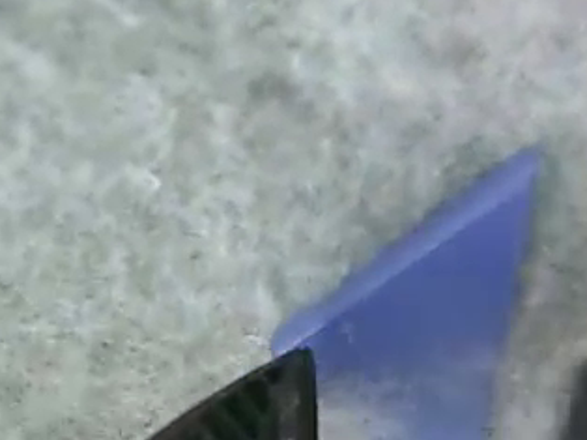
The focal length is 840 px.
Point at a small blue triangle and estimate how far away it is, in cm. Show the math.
Position in the image: (408, 339)
Edges: (323, 300), (505, 340)
Apparent span = sqrt((505 - 323)**2 + (340 - 300)**2) = 186 px
Actual span ~ 2.9 cm
Distance from the camera = focal length * actual span / apparent span = 840 * 2.9 / 186 = 13.1 cm
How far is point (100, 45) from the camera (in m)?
0.11
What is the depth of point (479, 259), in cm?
12.2
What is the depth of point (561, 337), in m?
0.13
